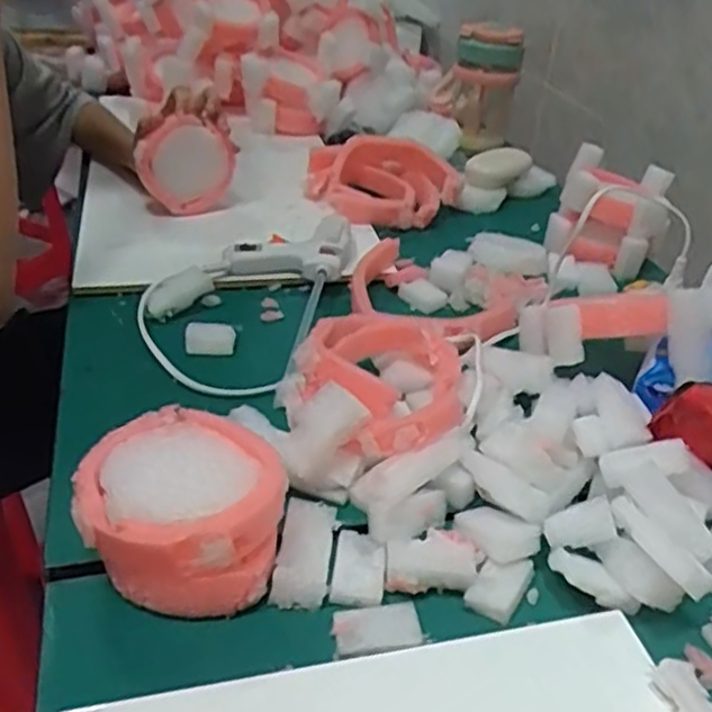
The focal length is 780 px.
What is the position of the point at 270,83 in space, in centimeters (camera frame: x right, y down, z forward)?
(-11.5, -36.6, 104.6)

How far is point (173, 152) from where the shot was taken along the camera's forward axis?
802mm

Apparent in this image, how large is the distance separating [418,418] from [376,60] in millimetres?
773

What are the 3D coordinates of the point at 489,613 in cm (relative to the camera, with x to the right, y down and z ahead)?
(7.5, 14.4, 43.6)

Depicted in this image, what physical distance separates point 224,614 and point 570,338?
31.0 cm

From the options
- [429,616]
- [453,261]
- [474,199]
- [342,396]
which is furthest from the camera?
[474,199]

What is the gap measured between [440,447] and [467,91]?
0.752 m

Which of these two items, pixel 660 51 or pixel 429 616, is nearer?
pixel 429 616

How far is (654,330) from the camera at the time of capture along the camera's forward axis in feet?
1.844

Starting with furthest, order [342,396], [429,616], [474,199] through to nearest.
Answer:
[474,199], [342,396], [429,616]

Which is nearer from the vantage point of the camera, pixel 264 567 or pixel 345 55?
pixel 264 567

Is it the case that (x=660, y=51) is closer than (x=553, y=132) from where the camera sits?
Yes

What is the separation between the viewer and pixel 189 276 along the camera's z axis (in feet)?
2.237

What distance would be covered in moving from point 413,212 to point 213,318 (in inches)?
11.33

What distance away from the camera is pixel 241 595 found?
0.421 meters

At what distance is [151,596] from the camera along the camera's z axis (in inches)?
16.39

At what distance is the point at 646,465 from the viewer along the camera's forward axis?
0.457 meters

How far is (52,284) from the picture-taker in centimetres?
211.5

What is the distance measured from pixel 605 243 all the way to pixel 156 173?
0.465 m

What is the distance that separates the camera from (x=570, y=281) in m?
0.746

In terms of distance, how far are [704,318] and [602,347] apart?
0.171m

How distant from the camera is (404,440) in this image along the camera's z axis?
48.9 cm

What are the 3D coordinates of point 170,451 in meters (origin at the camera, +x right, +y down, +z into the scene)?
(-0.105, 0.054, 0.441)
